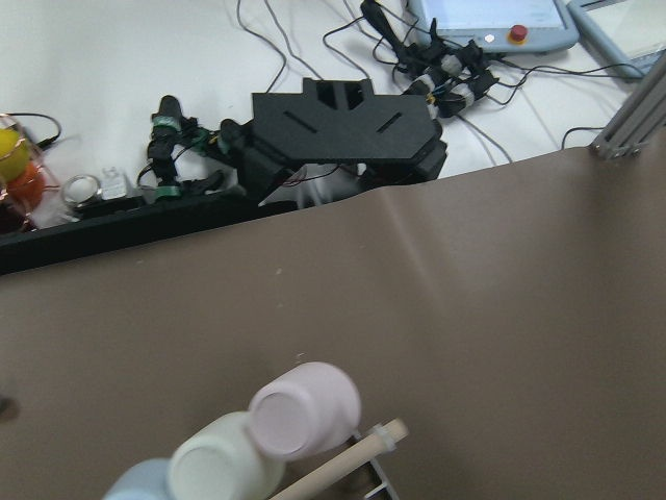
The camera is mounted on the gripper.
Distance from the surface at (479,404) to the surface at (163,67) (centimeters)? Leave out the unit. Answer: 70.8
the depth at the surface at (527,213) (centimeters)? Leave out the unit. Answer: 62.2
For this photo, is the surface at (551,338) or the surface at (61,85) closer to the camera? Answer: surface at (551,338)
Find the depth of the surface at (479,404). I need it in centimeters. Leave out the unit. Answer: 51.1
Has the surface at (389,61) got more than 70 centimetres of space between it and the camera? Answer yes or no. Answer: yes
